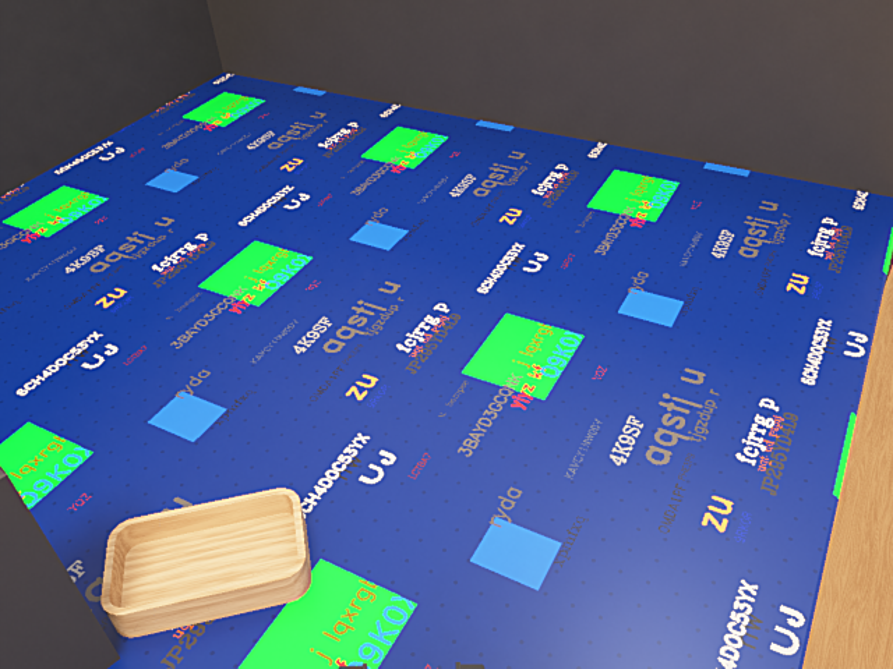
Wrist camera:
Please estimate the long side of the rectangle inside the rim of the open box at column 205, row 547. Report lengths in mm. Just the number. 96
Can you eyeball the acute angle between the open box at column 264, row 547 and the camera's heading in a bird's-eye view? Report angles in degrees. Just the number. 80
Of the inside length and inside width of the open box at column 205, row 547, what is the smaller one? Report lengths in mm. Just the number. 53
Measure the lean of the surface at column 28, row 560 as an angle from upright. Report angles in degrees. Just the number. 0
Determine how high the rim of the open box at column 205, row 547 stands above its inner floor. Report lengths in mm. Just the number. 18
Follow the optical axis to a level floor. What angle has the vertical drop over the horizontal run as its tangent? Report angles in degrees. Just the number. 40
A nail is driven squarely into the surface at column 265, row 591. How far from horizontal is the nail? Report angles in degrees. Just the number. 0
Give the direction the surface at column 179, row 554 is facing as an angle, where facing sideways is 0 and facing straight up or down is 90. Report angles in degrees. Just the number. 90
